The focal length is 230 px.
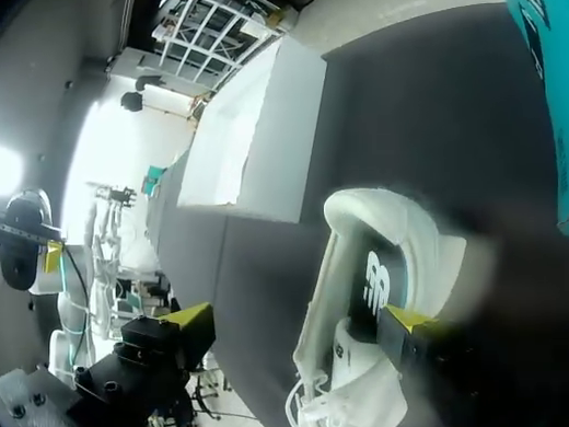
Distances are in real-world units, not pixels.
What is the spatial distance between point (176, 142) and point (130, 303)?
3.15 meters

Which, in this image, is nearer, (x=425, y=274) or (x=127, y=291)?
(x=425, y=274)

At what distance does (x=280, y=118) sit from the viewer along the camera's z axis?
0.966ft

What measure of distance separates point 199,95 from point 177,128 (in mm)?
881

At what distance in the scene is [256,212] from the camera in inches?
11.14

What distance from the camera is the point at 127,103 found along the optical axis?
3.28 m

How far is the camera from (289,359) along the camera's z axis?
279 mm

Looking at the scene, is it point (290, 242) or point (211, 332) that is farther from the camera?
point (290, 242)

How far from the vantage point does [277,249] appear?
348mm

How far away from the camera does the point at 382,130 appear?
23.7 cm

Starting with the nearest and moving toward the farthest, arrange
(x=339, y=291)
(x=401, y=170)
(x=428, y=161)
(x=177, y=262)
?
(x=339, y=291) → (x=428, y=161) → (x=401, y=170) → (x=177, y=262)

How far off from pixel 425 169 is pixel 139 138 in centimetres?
481.4

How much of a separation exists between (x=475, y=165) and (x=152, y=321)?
246 millimetres

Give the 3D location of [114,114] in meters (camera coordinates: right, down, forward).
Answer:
(-3.358, -1.973, 3.313)

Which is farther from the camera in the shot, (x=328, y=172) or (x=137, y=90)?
(x=137, y=90)

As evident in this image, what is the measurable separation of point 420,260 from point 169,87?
521.5cm

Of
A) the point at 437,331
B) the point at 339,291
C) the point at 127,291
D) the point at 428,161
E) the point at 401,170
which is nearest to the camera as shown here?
the point at 437,331

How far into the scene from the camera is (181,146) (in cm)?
426.6

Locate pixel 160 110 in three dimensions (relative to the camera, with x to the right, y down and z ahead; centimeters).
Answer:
(-253.3, -210.8, 386.4)

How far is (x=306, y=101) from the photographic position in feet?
1.06

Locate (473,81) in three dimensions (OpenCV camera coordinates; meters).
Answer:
(0.188, -0.140, 0.147)

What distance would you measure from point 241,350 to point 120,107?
497.1 cm

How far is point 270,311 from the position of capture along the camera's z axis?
13.16 inches
